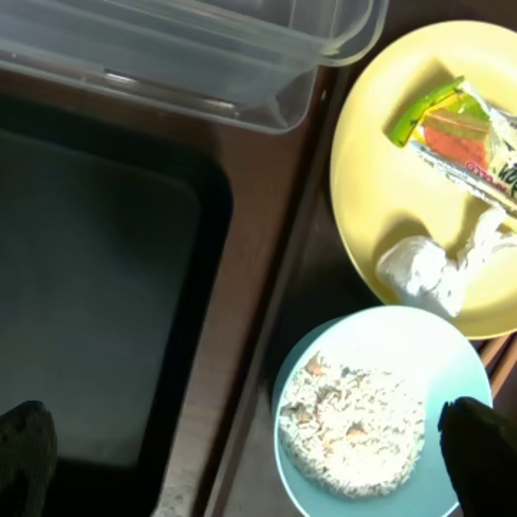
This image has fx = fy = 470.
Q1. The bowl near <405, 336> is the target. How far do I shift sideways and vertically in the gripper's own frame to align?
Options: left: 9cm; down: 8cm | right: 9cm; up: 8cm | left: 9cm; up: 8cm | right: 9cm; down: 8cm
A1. right: 9cm; down: 8cm

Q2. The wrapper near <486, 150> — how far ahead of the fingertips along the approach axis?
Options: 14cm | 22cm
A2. 22cm

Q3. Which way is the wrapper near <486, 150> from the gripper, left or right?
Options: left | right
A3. right

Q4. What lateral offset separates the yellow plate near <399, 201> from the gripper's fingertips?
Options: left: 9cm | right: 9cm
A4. right: 9cm

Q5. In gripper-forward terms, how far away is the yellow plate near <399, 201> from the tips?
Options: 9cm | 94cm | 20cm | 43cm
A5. 20cm

